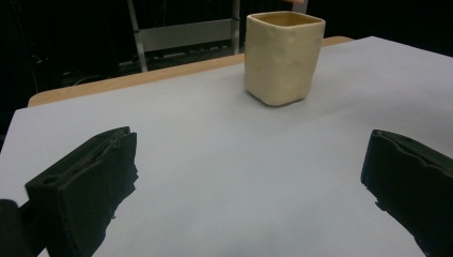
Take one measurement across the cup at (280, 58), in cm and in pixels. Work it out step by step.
Physical span ≈ 9.7 cm
Endpoints: (244, 56), (316, 60)
Span in pixels = √((316 - 244)² + (60 - 56)²) = 72 px
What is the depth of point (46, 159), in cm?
24.9
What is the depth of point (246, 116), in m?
0.32
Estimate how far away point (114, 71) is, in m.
1.58
